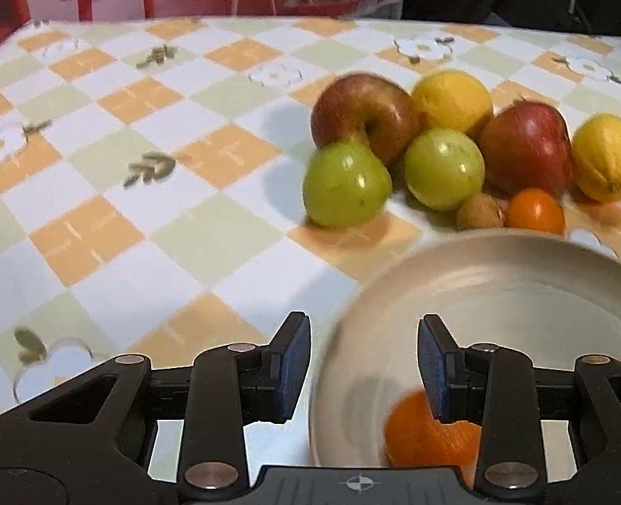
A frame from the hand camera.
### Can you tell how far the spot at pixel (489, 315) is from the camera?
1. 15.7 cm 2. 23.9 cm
2. 23.9 cm

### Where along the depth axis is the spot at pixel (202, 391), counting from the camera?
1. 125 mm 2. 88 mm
2. 88 mm

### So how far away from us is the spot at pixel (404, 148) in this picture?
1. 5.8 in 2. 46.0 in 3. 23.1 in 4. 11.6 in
4. 11.6 in

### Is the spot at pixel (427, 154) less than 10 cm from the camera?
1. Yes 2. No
2. No

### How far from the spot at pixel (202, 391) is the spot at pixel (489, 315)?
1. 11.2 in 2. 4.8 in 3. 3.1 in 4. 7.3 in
4. 7.3 in

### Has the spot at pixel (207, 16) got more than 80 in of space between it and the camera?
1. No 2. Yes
1. No

